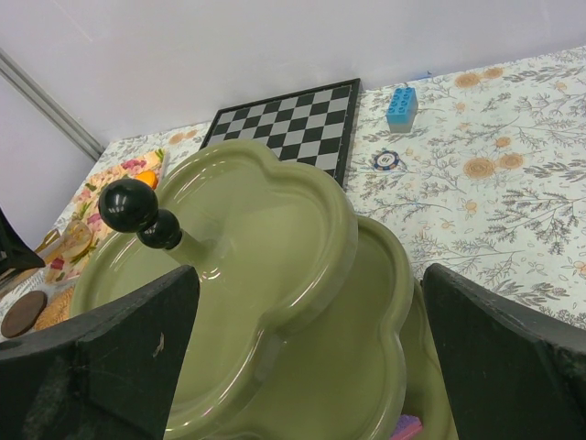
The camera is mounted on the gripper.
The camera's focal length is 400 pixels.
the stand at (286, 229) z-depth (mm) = 241
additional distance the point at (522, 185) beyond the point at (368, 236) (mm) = 143
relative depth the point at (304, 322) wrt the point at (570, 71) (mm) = -362
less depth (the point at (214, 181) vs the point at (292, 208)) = point at (292, 208)
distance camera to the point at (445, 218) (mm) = 497
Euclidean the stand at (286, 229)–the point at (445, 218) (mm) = 324
